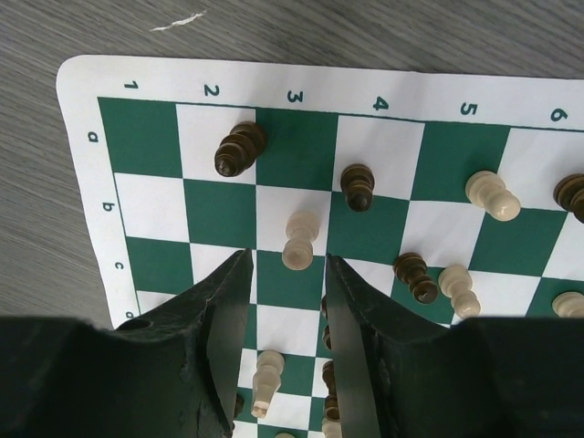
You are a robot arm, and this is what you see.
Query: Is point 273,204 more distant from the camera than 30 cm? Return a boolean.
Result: False
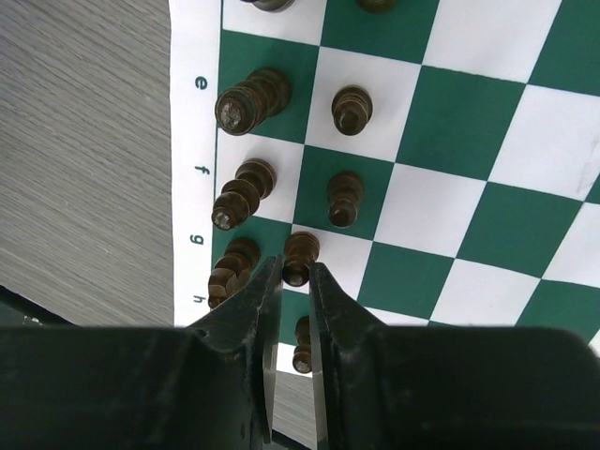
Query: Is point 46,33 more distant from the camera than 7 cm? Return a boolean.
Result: True
